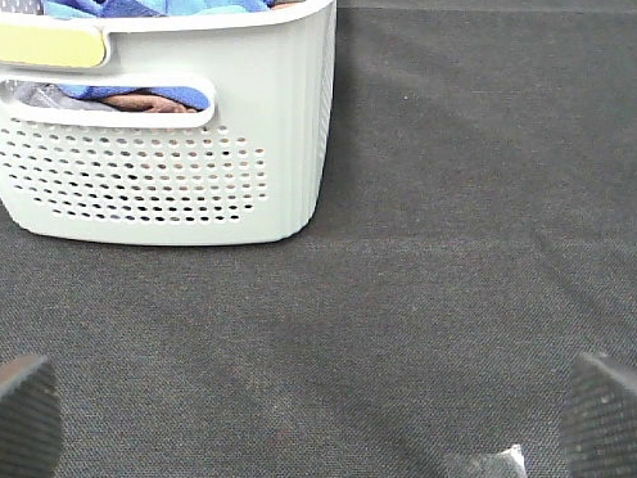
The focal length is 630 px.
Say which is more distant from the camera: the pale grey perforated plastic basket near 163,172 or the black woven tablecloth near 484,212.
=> Looks like the black woven tablecloth.
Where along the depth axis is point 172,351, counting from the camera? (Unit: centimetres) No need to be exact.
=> I'd estimate 41 cm.
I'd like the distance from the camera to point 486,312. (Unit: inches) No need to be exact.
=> It's roughly 17 in from the lens.
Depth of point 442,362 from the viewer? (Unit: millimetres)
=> Somewhere near 404 mm.
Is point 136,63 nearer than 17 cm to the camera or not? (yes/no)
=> No
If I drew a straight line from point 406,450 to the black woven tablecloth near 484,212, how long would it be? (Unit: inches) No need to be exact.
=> Approximately 8 in.
